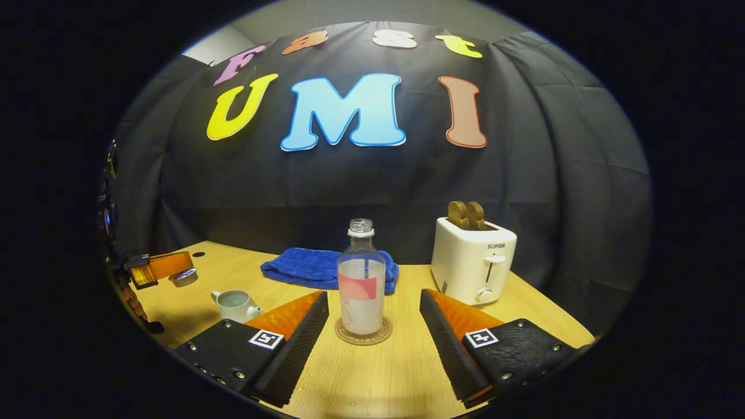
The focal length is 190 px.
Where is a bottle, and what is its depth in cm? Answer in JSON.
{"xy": [361, 262], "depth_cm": 18.8}
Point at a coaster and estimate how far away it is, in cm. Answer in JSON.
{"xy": [376, 338], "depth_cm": 21.6}
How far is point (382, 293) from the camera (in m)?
0.21
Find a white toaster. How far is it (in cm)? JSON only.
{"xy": [472, 254], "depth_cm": 25.6}
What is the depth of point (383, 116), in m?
0.45
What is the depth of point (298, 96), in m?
0.43
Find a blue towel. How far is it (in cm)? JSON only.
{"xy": [304, 266], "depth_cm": 40.1}
